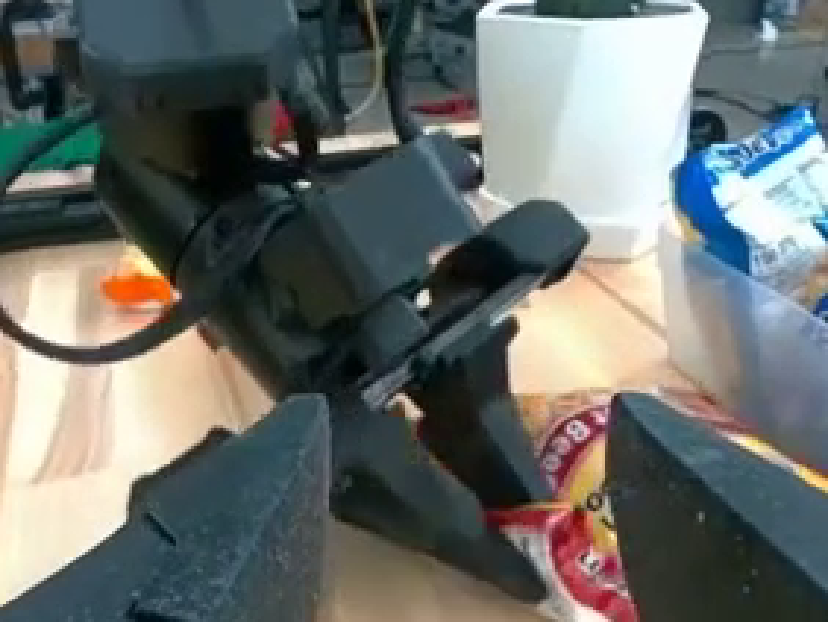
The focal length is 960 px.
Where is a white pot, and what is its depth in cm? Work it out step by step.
Position in the image: (585, 80)
Edge pixels: (483, 127), (686, 131)
Apparent span = sqrt((686 - 483)^2 + (131 - 127)^2) = 203 px
Real span: about 11.8 cm
Distance from the camera = focal length * real span / apparent span = 960 * 11.8 / 203 = 55.8 cm
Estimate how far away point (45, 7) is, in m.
1.543
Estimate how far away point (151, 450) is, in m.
0.402
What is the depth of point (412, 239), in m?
0.263
